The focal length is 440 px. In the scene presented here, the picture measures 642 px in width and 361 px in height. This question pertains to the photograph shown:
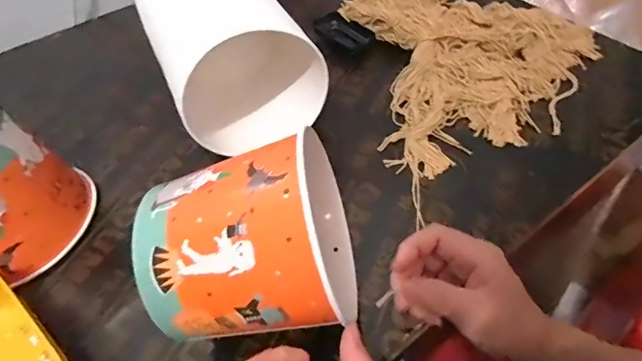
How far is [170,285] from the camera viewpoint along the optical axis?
32.7 cm

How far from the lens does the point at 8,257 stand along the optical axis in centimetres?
46.5

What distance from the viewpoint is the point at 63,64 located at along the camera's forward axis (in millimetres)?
883

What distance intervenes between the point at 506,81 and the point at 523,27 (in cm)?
10.1

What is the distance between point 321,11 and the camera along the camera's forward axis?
0.87 meters

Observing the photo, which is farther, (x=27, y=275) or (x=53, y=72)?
(x=53, y=72)

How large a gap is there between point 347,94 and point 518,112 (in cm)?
22.8

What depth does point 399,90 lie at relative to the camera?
577 mm

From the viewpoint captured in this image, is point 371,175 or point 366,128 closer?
point 371,175

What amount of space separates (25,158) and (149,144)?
0.508ft

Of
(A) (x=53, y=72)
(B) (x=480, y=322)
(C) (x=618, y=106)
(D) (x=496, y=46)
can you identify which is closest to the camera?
(B) (x=480, y=322)

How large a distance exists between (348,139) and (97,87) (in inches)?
24.61

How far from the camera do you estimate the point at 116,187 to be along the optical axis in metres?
0.56

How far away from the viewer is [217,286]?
1.048 feet

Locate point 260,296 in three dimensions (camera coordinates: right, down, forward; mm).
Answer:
(-41, 80, 318)

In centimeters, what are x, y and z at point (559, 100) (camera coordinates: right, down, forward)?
(30.5, -10.1, 52.8)

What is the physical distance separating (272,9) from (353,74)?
14.7cm

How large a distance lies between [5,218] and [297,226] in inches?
12.39

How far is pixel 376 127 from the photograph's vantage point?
0.55m

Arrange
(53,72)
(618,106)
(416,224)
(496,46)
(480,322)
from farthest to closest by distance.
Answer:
1. (53,72)
2. (496,46)
3. (618,106)
4. (416,224)
5. (480,322)

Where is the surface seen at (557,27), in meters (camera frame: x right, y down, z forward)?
(0.335, -0.215, 0.578)

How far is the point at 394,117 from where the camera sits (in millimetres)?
562

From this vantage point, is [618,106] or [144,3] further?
[144,3]
